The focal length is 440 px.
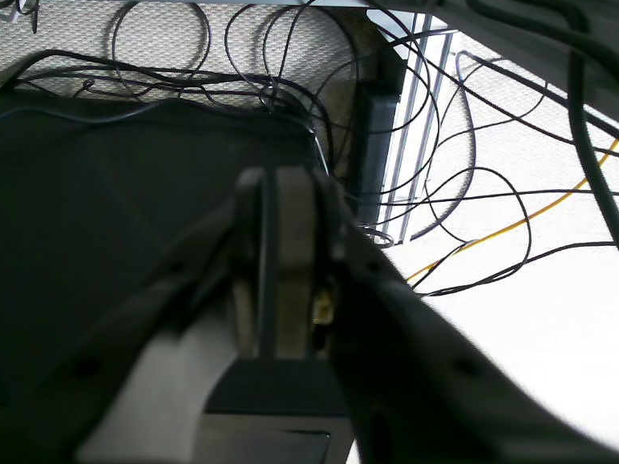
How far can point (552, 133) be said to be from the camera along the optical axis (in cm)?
65.1

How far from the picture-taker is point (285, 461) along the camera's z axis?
27.3 cm

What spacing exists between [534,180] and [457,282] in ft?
0.69

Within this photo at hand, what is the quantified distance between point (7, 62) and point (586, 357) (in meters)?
1.10

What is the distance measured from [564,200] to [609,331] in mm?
306

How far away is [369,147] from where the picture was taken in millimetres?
640

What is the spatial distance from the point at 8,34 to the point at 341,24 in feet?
1.46

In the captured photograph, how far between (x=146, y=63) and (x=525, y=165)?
57.8 cm

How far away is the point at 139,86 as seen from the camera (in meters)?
0.61

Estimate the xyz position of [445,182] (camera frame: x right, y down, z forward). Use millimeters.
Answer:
(209, -78, 692)

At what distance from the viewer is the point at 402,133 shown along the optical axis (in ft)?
2.07

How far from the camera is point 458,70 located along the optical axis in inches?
23.59

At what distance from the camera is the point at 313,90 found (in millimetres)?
624

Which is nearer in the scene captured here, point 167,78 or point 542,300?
point 167,78

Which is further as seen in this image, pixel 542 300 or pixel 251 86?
pixel 542 300

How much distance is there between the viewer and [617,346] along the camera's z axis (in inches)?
33.59

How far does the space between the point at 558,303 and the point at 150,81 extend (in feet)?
2.55

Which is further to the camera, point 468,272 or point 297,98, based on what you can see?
point 468,272

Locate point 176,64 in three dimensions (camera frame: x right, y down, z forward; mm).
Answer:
(-187, -236, 598)

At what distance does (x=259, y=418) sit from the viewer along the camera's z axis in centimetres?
25.0

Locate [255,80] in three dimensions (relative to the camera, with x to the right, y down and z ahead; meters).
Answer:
(-0.078, -0.216, 0.612)
